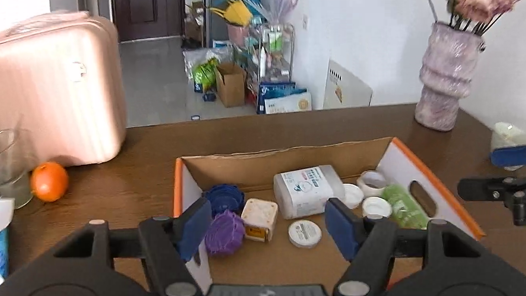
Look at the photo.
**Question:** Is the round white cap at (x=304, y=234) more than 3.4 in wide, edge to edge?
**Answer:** No

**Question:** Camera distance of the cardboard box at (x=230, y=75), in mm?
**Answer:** Around 2377 mm

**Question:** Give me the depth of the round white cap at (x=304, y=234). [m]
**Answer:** Around 0.340 m

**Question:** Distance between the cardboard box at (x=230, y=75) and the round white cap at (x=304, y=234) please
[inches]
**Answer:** Around 84.7 in

